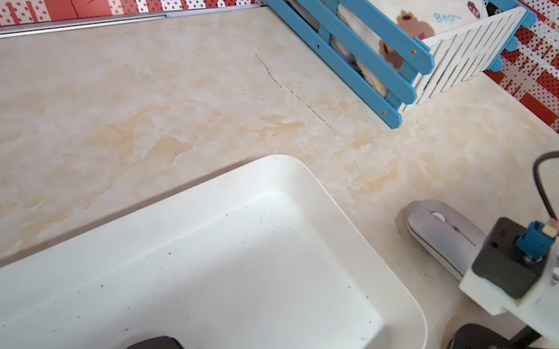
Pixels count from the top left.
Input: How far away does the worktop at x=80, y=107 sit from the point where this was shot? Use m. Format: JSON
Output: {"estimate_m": 0.352}
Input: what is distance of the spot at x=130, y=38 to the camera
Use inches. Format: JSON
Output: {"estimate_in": 16.9}
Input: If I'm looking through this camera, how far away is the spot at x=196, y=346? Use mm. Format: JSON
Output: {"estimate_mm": 232}
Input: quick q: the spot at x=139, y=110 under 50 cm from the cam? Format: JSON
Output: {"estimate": true}
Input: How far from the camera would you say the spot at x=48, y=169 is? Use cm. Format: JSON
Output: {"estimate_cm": 30.5}
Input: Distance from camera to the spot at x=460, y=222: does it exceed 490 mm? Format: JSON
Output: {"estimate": false}
